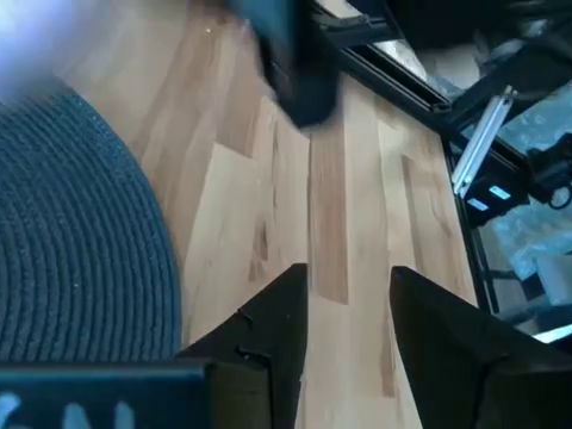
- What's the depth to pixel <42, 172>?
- 22.8cm
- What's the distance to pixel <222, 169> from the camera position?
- 30.2cm
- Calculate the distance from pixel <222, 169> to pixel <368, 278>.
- 15.4cm
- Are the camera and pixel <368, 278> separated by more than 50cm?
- no
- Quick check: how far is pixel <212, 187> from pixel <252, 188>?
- 3.4cm
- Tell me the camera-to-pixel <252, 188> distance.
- 31.0cm
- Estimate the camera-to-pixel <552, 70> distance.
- 45.5cm
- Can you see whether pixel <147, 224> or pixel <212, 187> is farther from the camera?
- pixel <212, 187>
